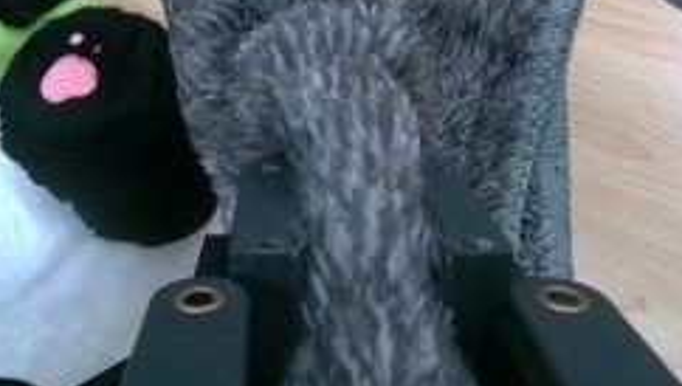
The distance from the camera to the point at 426,204 is 9 centimetres.
Seen from the camera, of the point at 677,294 and the point at 536,342 the further one is the point at 677,294.
The distance from the camera to the point at 305,97 is 8 centimetres.
